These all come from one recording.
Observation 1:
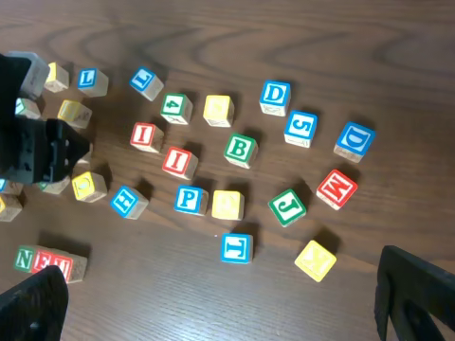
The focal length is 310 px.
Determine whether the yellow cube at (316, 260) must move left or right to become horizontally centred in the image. left
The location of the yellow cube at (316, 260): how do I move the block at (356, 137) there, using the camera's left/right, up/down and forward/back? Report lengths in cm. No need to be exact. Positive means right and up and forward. -5, -12, -2
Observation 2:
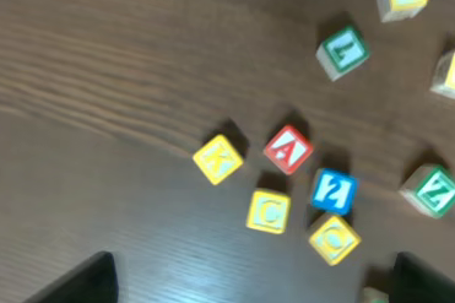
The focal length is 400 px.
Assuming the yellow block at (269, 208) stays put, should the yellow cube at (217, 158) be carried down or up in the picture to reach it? down
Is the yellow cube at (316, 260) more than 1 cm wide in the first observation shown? Yes
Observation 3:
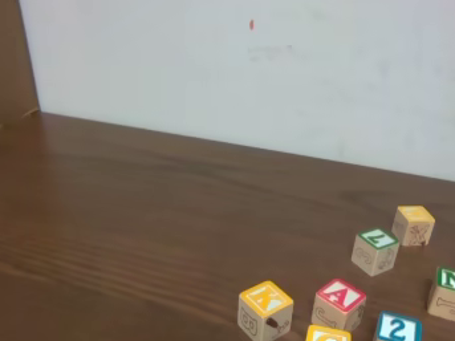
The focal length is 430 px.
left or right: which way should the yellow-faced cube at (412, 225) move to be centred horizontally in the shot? left
